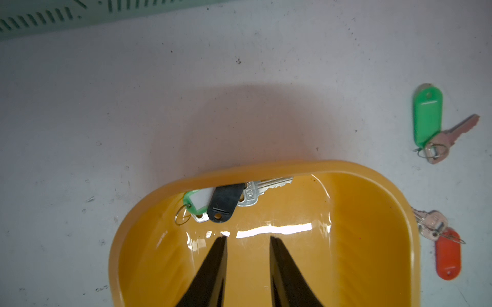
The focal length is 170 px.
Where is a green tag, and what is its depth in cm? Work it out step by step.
Position in the image: (428, 98)
Edges: (413, 116), (441, 116)
Span in the image = 441 - 413 = 28 px
Physical span ~ 2.3 cm
Distance = focal length * physical span / span in the image = 170 * 2.3 / 28 = 14.0 cm
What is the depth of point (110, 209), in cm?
15.1
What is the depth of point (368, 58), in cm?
14.0
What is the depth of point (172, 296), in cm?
13.6
